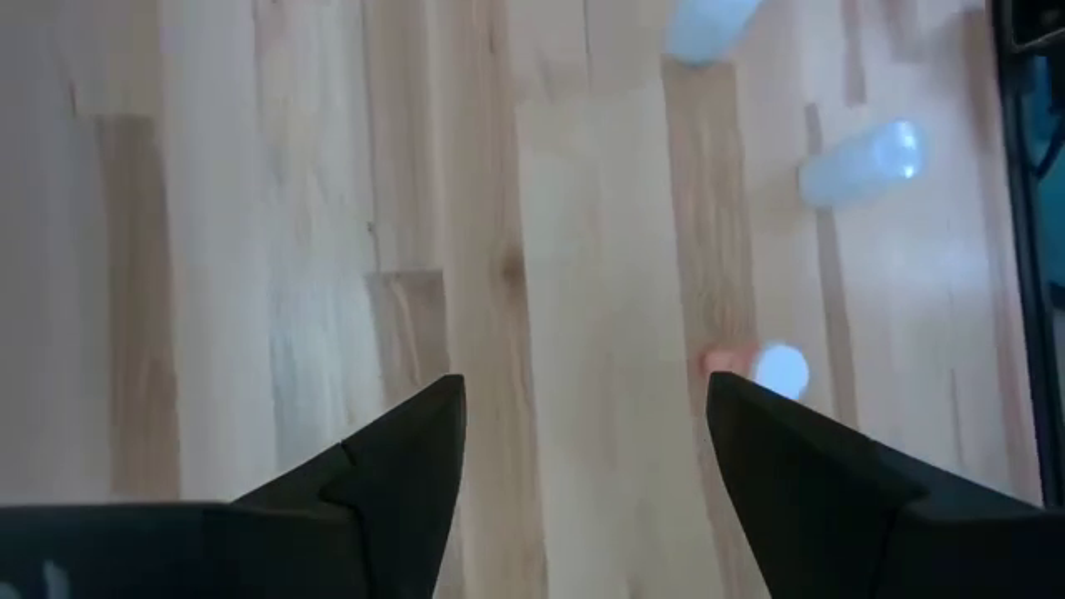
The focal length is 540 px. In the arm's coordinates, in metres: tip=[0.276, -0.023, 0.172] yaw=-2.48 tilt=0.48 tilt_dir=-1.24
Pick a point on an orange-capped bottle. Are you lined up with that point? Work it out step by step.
Orange-capped bottle: at (769, 370)
Where the gripper would land: (502, 376)
Offset right in the picture ≈ 0.118 m
Offset up in the picture ≈ 0.004 m
Picture right, in the arm's axes = (cos(yaw), sin(yaw)) = (cos(-2.48), sin(-2.48)) = (-0.789, -0.614)
Picture up, in the arm's axes = (-sin(yaw), cos(yaw)) = (0.614, -0.789)
Move = offset right × picture right + offset up × picture up = 0.118 × (-0.789, -0.614) + 0.004 × (0.614, -0.789) = (-0.091, -0.076) m
Goal = tip + move = (0.276, -0.023) + (-0.091, -0.076) = (0.185, -0.099) m
Length of the move = √((-0.091)² + (-0.076)²) = 0.119 m
Lined up (within 0.02 m)? 0.119 ≥ 0.02, so no
